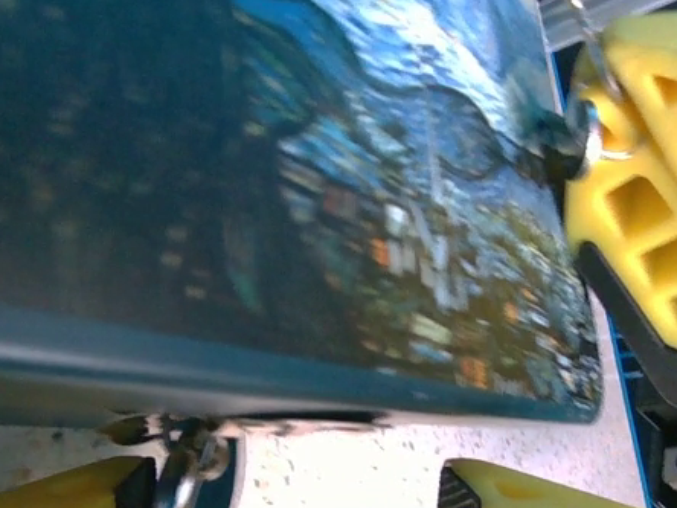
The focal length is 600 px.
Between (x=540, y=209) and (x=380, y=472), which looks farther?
(x=380, y=472)

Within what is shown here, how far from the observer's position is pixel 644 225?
0.115 meters

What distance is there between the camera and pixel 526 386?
0.085m

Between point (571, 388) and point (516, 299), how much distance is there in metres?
0.022

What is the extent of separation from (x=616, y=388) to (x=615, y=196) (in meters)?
0.419

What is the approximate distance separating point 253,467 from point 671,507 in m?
0.100

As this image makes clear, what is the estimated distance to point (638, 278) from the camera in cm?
11.7

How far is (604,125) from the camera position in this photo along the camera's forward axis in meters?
0.111

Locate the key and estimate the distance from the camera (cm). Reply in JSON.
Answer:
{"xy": [577, 127], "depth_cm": 11.2}

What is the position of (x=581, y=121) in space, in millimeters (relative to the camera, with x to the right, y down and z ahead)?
(44, -24, 112)

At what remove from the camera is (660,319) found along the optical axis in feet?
0.386

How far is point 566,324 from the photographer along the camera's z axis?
10.5 centimetres

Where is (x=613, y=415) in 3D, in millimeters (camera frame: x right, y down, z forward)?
(203, 120, 452)

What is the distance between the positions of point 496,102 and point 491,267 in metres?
0.033

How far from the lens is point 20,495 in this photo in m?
0.072

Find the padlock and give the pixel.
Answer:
(189, 493)

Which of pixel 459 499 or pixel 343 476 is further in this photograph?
pixel 343 476

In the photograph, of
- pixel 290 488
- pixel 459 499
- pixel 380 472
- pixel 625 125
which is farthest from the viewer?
pixel 380 472

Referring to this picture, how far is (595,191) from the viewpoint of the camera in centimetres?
11.6
